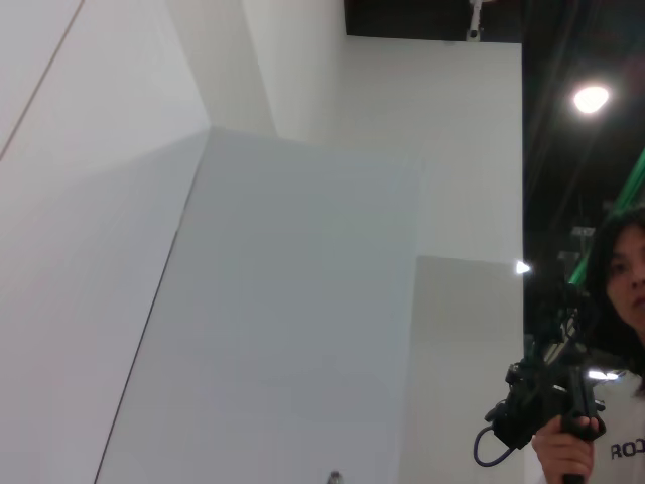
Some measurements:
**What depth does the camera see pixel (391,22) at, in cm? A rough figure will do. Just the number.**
259

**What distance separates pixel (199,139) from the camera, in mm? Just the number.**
1045

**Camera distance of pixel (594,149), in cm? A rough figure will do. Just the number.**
414

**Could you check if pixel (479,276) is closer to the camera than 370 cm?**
Yes.

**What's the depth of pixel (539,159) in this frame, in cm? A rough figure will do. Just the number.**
431

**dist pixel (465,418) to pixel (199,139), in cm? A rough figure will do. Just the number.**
120

